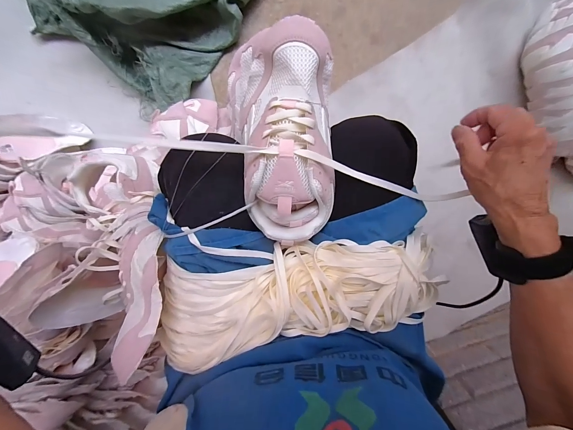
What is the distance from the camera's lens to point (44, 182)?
22.89 inches

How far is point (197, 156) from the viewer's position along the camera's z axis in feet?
0.974

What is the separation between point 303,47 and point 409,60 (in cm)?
59.3

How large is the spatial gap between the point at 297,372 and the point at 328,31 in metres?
0.795

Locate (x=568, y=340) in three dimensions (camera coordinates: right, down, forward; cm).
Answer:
(24.2, 10.8, 22.6)

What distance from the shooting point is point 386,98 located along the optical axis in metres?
0.711

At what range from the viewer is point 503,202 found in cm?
24.1

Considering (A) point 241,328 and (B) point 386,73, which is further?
(B) point 386,73

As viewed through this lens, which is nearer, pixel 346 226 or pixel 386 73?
pixel 346 226

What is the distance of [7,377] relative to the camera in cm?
22.6

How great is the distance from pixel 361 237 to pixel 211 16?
2.258 ft

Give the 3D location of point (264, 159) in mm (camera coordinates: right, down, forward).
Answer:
(-23, -59, 280)

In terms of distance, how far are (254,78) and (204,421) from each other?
359mm

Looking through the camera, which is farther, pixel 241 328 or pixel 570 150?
pixel 570 150

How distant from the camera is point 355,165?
363 mm

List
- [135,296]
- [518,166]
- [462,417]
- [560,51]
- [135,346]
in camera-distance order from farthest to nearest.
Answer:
[560,51] > [462,417] > [135,296] > [135,346] > [518,166]

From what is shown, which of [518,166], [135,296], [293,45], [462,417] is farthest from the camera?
[462,417]

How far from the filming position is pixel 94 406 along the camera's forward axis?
635 millimetres

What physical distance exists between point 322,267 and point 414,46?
71.4 centimetres

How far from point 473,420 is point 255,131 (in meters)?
0.695

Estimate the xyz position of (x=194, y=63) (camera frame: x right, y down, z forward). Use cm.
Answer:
(-24.7, -40.3, 70.5)

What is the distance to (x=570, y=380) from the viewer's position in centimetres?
22.8

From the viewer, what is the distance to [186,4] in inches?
23.62
